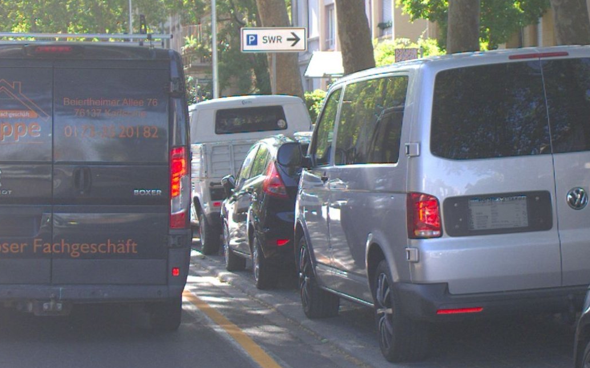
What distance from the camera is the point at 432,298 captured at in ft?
38.7

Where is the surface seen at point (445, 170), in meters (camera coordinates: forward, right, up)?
(11.87, 0.91, 0.09)

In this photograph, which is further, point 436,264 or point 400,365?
point 400,365

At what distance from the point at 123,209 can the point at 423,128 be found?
2719 millimetres

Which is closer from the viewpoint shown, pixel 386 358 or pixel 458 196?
pixel 458 196

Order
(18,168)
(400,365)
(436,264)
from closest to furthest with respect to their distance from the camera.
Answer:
(436,264) → (400,365) → (18,168)

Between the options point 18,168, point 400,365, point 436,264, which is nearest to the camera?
point 436,264

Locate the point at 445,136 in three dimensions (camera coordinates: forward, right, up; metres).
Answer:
(11.89, 0.91, 0.29)

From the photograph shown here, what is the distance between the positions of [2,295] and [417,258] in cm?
316

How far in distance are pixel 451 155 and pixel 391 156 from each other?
36 cm

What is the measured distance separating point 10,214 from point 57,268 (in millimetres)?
499

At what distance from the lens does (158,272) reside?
542 inches

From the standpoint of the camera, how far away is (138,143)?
13685 millimetres

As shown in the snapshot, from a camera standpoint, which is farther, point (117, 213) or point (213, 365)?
point (117, 213)

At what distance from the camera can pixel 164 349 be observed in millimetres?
13957

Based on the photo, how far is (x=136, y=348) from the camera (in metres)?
13.7

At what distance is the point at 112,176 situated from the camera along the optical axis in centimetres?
1365

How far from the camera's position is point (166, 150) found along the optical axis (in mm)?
13742

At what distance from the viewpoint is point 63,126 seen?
44.7ft

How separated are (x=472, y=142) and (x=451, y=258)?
706 millimetres

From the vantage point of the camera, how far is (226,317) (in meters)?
16.2

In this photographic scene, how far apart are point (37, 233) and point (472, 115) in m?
3.34

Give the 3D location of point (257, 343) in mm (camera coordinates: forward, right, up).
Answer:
(14227, -271, -1154)
